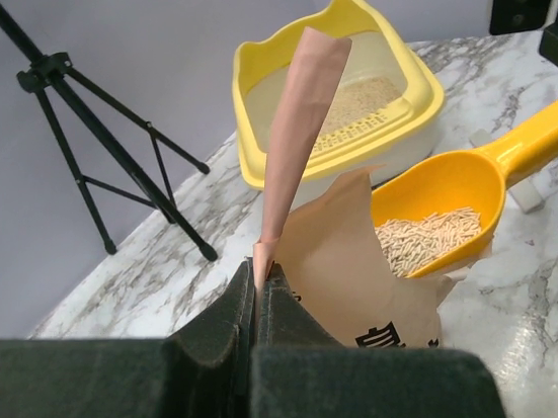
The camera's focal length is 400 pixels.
Input: Depth-wise, how much farther is the point at x=168, y=114 than the point at x=1, y=76? I need it in cm. Digits only.
Output: 18
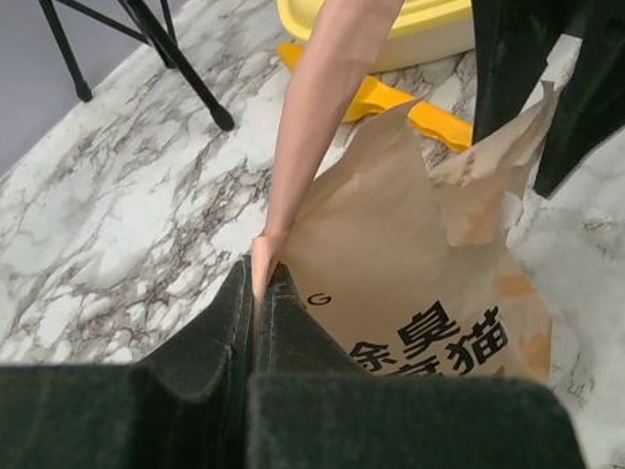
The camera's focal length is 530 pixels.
Input: Depth-wise, how much farther is the point at x=142, y=352 than the point at x=341, y=99? I need it in cm. Digits only.
Output: 35
